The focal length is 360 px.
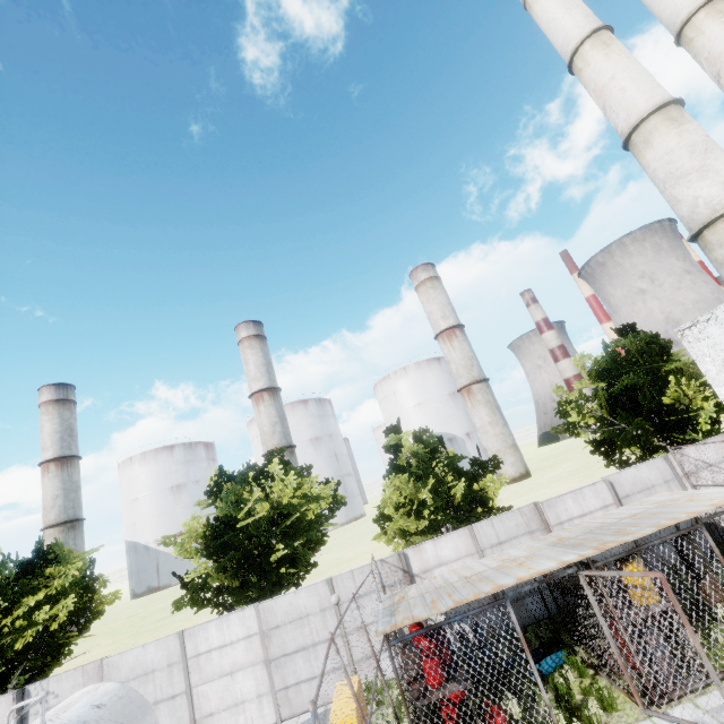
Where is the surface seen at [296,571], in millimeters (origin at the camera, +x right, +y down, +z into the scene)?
(-3327, 10733, 18516)

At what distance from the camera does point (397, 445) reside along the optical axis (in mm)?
18297

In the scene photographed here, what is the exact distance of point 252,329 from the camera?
224 feet

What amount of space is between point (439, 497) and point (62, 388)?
78831 millimetres

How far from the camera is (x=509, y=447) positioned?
58.4 m

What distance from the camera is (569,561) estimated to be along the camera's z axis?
8641 millimetres

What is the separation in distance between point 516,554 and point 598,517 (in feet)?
11.8

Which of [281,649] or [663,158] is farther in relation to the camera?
[663,158]

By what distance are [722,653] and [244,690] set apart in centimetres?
1435

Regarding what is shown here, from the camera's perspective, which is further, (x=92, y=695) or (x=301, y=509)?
(x=301, y=509)

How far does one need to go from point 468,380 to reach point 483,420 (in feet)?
23.2

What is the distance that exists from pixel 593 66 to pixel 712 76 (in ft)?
24.4

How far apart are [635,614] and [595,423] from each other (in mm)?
13765

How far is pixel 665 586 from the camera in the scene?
23.9ft

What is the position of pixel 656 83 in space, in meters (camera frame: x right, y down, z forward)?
(14.60, -13.82, 17.94)

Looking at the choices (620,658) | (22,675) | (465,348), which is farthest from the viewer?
(465,348)

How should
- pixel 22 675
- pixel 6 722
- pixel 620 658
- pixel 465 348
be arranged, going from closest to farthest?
pixel 6 722 < pixel 620 658 < pixel 22 675 < pixel 465 348

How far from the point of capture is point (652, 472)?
48.5 ft

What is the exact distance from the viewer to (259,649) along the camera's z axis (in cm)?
1327

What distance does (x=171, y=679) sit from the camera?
42.9 ft

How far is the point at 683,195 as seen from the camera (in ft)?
55.4

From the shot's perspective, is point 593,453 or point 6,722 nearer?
point 6,722

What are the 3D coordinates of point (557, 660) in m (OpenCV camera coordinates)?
(5.63, 8.60, 10.45)
